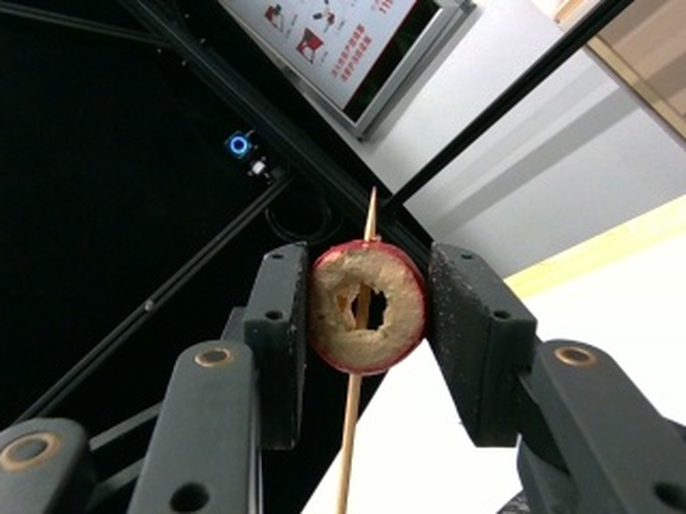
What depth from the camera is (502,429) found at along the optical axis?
3.09 inches

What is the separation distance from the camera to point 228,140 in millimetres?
1586

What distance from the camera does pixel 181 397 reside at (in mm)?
61

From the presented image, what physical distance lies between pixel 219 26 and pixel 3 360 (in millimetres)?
1224

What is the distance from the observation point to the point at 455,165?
165.9cm

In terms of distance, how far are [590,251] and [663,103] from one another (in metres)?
1.048

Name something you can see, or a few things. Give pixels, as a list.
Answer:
- skewer (352,395)

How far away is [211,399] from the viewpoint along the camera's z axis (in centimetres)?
6.0

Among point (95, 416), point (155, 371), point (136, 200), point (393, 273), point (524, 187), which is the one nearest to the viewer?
point (393, 273)

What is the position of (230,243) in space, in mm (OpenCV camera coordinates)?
(-355, -44, 1461)

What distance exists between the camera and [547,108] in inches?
53.95

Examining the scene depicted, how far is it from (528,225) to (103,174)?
1.378 m

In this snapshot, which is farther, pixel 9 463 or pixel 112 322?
pixel 112 322

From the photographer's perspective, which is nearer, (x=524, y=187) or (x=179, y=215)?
(x=179, y=215)

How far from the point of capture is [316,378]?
142.8cm

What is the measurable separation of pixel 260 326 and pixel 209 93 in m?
1.661

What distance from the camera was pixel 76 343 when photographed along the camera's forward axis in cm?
118.2

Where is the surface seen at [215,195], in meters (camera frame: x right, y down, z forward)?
(-0.412, -0.197, 1.495)
